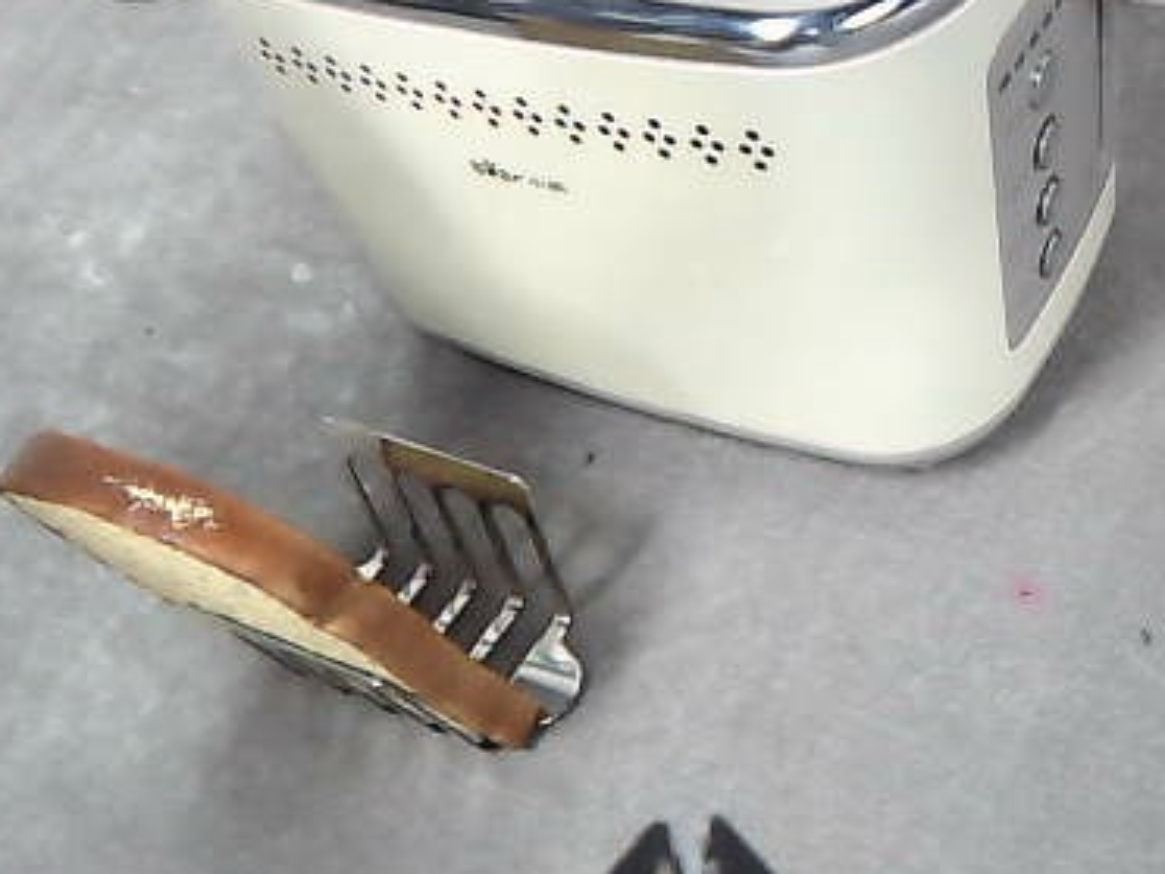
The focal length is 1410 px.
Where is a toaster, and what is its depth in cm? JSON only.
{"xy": [696, 186], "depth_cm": 36.5}
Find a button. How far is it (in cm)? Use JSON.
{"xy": [1047, 142], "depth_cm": 37.8}
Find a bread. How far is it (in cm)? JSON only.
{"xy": [230, 568], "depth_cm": 33.1}
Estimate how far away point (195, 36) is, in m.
0.702
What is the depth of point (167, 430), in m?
0.563
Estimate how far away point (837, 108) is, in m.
0.325
